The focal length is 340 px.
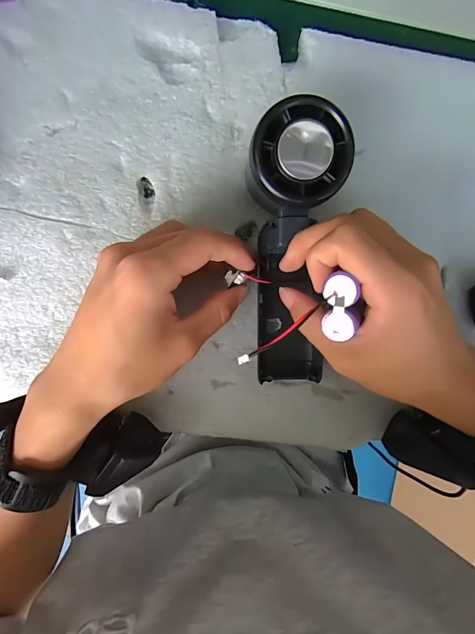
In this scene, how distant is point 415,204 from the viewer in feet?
0.796

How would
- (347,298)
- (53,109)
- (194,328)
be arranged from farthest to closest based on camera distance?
(53,109)
(194,328)
(347,298)

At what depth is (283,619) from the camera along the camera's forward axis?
7.90 inches

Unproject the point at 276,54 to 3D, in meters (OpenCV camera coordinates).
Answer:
(0.025, -0.171, 0.221)

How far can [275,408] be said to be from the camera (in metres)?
0.245

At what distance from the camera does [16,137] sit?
0.215 metres

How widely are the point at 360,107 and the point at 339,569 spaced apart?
0.309m

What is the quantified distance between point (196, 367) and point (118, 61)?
0.203m

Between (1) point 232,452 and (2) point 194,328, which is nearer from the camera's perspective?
(2) point 194,328

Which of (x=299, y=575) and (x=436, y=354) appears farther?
(x=299, y=575)

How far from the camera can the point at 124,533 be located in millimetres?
268

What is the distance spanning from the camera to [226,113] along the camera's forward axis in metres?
0.225

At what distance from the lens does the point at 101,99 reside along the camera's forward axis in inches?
8.56

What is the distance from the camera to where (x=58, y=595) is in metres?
0.230

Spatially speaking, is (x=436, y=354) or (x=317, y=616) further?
(x=317, y=616)

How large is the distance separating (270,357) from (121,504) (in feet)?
0.826

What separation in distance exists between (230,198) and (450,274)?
16.8 centimetres

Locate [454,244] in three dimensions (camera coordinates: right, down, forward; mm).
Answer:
(156, -52, 245)

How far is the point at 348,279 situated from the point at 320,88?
0.485ft

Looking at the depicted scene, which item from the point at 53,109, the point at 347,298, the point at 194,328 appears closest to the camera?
the point at 347,298

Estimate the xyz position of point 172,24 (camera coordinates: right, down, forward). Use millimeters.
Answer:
(-41, -186, 216)

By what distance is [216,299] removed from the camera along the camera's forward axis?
19.8 cm

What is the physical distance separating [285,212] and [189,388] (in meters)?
0.135
